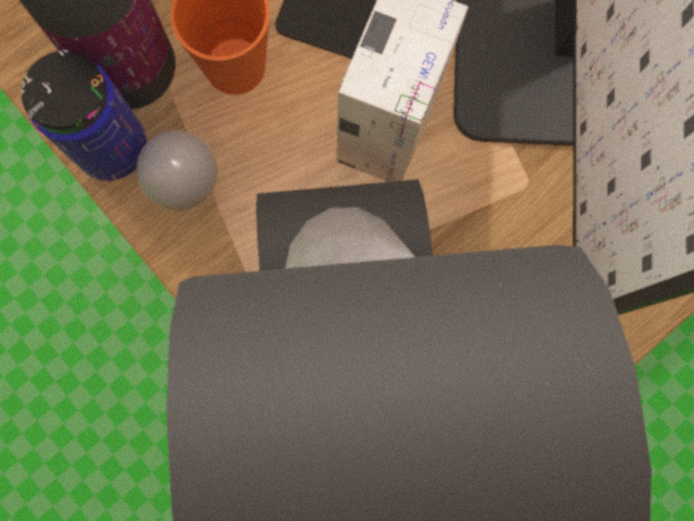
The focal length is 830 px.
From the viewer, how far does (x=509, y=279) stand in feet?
0.743

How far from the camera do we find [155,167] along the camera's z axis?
0.687m

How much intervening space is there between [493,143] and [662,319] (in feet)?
0.706

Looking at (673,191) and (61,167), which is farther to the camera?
(61,167)

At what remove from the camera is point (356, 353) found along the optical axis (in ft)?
0.688

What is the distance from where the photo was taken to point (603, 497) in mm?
202

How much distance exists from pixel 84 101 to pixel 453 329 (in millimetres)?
481

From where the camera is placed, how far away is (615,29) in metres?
0.568

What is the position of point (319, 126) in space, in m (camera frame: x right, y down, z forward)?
(-0.026, -0.124, 0.766)

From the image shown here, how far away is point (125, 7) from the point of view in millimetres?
610

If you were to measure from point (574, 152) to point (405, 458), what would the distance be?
1.644 ft

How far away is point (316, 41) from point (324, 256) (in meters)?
0.451

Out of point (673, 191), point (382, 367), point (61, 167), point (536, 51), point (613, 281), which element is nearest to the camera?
point (382, 367)

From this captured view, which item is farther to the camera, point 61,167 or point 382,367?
point 61,167

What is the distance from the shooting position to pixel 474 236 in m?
0.752

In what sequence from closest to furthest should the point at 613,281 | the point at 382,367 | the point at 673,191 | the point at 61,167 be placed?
the point at 382,367 < the point at 673,191 < the point at 613,281 < the point at 61,167

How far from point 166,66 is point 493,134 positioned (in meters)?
0.302

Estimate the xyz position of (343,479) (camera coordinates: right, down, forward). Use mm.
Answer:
(-1, 52, 199)

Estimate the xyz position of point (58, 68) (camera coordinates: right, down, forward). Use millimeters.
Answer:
(-219, -145, 620)

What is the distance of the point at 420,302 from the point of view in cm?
21.9

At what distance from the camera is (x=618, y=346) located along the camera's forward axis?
0.209m

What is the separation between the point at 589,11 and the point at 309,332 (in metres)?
0.504
